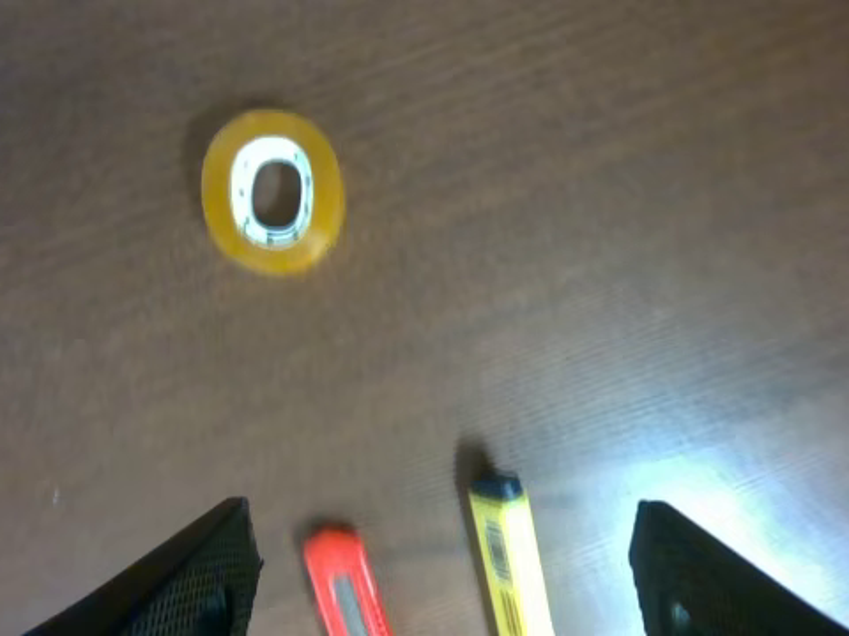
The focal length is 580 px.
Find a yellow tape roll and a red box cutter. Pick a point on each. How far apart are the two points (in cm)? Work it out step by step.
Yellow tape roll: pixel (266, 138), depth ≈ 20.8 cm
Red box cutter: pixel (349, 599), depth ≈ 23.4 cm
Difference across the image ≈ 18.3 cm
Depth difference = 23.4 − 20.8 = 2.6 cm
Distance = √(difference across the image² + depth difference²) = √(18.3² + 2.6²) = 18.5 cm
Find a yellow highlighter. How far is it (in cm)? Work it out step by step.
Position in the image: (497, 497)
Edge pixels: (483, 563), (539, 552)
Size in pixels = √((539 − 483)² + (563 − 552)²) = 57 px
Real size ≈ 2.4 cm
Depth = focal length × real size / size in pixels = 580 × 2.4 / 57 = 24.4 cm
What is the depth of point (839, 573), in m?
0.270
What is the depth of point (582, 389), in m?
0.248
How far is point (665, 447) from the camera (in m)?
0.255
